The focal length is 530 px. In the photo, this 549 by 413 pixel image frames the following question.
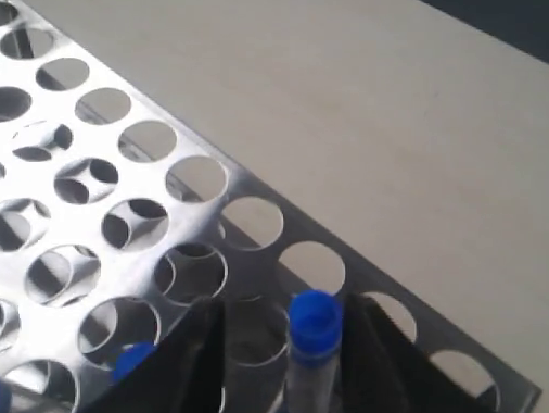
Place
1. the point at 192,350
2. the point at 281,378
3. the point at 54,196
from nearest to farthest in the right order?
1. the point at 192,350
2. the point at 281,378
3. the point at 54,196

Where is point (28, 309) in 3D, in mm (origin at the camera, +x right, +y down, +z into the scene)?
(-68, 28, 152)

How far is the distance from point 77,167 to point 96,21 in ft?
0.762

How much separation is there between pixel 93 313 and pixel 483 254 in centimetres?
20.4

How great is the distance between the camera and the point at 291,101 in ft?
1.136

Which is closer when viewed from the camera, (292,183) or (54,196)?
(54,196)

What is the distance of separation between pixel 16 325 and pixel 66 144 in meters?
0.074

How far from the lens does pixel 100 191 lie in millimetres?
192

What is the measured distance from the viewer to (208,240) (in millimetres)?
170

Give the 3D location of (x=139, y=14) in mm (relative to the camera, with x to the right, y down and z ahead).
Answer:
(-99, -140, 392)

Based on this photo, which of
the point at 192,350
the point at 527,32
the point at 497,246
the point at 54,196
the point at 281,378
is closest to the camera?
the point at 192,350

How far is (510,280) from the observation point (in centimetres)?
27.2

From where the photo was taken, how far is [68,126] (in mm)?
198

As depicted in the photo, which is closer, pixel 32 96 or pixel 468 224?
pixel 32 96

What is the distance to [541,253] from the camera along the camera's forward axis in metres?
0.284

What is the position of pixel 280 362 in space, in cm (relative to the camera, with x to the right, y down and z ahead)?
(0.2, 4.2, 14.6)

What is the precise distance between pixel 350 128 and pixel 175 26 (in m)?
0.154

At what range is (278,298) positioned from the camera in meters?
0.159

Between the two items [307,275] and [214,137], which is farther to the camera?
[214,137]

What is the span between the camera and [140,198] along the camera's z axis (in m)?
0.179

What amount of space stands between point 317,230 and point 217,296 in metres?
0.038

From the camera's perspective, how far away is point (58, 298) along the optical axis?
162mm

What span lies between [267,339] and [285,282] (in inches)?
0.77
